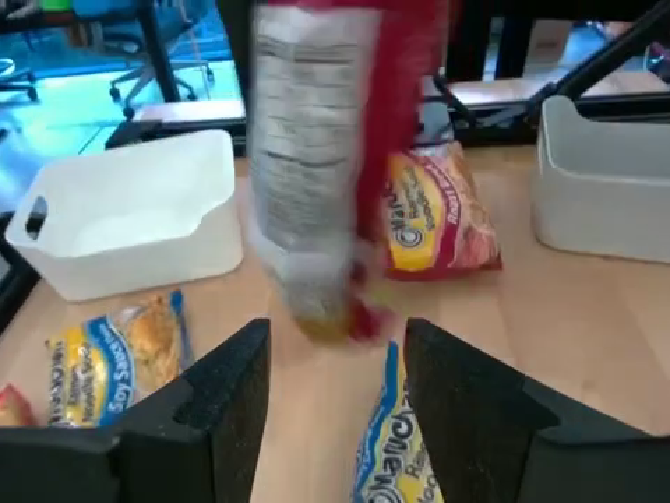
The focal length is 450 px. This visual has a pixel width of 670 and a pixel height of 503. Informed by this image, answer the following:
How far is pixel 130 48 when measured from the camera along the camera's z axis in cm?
248.0

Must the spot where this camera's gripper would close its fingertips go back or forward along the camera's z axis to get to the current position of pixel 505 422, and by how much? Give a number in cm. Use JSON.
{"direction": "back", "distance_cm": 4.5}

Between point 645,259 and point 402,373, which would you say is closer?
point 402,373

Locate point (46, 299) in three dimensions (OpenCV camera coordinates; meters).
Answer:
(-0.276, 0.046, 0.406)

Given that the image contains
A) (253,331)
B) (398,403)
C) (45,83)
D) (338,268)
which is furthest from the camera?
(45,83)

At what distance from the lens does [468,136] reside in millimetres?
541

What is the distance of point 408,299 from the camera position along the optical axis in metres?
0.383

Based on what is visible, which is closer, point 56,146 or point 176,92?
point 176,92

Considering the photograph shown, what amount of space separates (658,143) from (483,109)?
182 millimetres

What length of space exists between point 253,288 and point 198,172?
154 mm

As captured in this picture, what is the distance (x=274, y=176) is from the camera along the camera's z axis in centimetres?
10.7

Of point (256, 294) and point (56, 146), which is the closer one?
point (256, 294)

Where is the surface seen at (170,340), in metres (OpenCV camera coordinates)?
(-0.124, 0.067, 0.329)

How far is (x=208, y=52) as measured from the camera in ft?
9.541

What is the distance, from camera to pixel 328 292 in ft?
0.395

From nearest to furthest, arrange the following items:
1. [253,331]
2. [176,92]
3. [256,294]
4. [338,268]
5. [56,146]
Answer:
1. [253,331]
2. [338,268]
3. [256,294]
4. [176,92]
5. [56,146]

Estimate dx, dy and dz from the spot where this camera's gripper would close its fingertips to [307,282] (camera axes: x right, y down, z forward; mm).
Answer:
(-7, -12, 9)

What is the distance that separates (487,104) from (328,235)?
537 mm

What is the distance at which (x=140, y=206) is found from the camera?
19.15 inches

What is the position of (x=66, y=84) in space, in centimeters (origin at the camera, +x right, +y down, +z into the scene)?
(-196.1, -121.9, 312.1)

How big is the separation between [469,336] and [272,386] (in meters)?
0.154

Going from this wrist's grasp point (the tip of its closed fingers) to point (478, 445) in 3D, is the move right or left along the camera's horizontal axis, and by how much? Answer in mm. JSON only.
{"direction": "right", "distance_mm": 22}

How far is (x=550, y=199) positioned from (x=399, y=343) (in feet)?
0.571

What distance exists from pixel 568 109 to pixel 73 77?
3674 mm

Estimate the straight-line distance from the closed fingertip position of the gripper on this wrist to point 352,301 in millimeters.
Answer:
15

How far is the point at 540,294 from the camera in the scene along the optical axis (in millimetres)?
380

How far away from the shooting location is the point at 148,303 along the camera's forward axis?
1.155 feet
